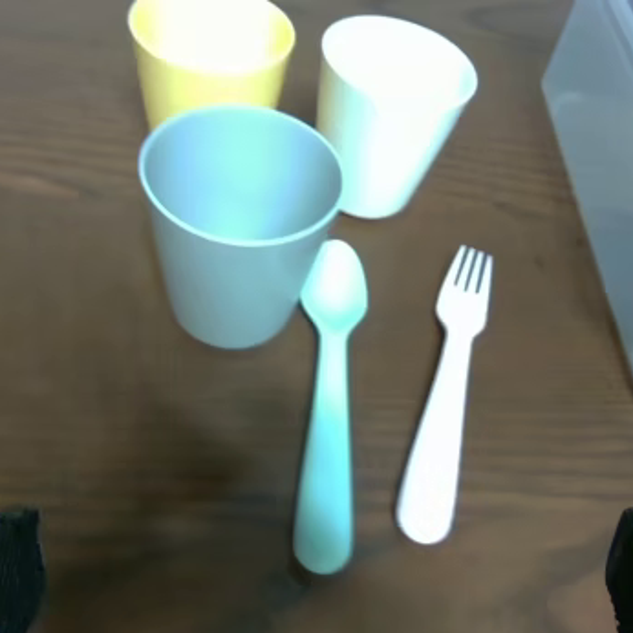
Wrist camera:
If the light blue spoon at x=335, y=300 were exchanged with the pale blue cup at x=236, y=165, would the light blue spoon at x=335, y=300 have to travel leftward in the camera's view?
Yes
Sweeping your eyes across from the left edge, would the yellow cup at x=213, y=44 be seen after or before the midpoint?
Before
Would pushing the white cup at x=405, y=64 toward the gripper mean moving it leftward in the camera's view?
Yes
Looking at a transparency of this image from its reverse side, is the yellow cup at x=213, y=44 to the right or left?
Right
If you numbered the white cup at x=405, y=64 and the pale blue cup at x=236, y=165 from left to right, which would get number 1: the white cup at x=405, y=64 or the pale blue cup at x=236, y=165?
The pale blue cup
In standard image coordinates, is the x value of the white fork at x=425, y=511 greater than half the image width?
Yes
